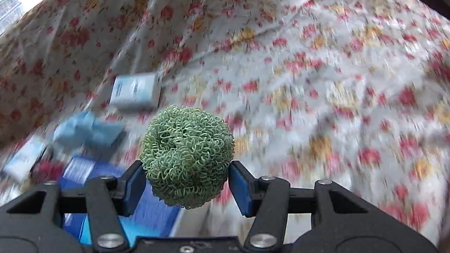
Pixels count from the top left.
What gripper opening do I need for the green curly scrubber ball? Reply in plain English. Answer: roughly 42 mm
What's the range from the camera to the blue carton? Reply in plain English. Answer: Depth: 201 mm.
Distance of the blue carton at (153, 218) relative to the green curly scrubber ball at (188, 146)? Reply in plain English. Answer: Straight line: 119 mm.
